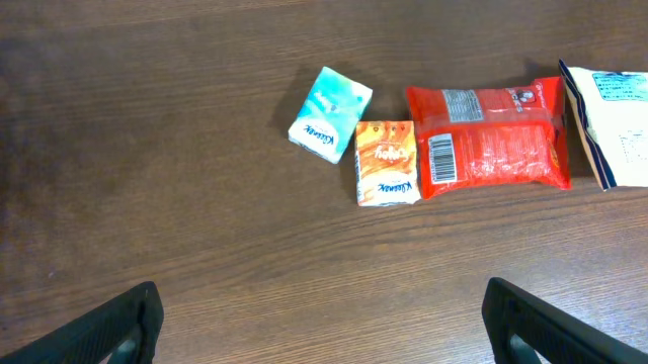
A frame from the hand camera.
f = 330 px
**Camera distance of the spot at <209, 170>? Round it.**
About 31cm from the camera.

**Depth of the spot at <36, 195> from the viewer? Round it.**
The depth is 29cm.

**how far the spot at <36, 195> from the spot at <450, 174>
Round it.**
Roughly 37cm.

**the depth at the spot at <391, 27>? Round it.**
About 36cm from the camera.

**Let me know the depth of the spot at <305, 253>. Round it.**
30cm or so.

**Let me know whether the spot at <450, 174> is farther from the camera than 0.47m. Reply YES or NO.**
NO

